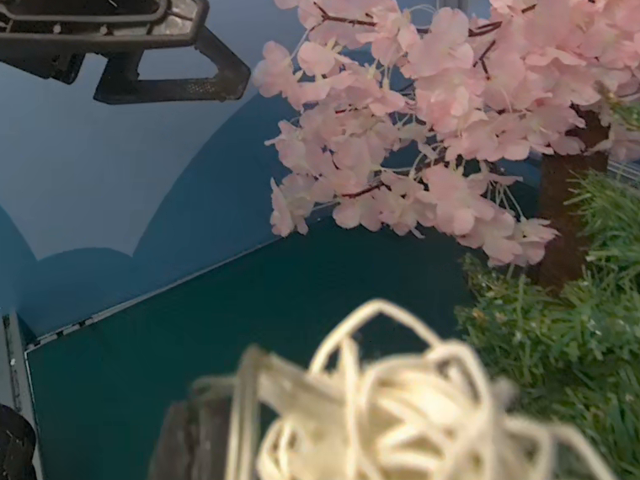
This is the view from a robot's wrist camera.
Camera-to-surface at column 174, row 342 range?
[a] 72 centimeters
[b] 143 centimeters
a
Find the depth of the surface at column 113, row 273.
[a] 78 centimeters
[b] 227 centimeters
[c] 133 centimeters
a
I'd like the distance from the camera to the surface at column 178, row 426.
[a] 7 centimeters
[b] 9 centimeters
b
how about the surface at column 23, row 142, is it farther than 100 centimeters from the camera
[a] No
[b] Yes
a
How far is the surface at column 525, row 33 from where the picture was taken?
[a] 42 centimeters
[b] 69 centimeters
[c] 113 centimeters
a
